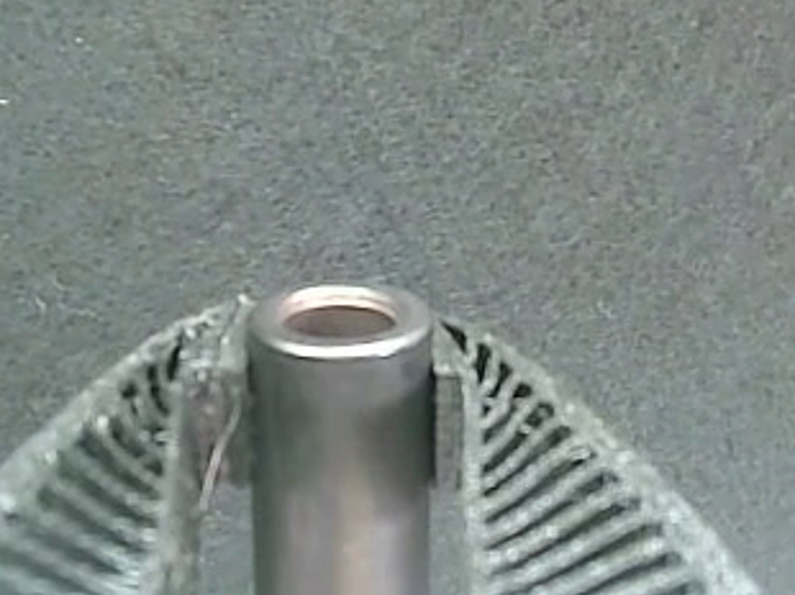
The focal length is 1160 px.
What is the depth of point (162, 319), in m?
0.18
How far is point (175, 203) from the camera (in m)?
0.18
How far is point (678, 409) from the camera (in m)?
0.21
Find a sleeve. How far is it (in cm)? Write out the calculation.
Location: (339, 503)
Opposite edges: (250, 479), (434, 479)
Size in pixels = 434 − 250 = 184 px
Physical size ≈ 2.0 cm
Distance = focal length × physical size / size in pixels = 1160 × 2.0 / 184 = 12.6 cm
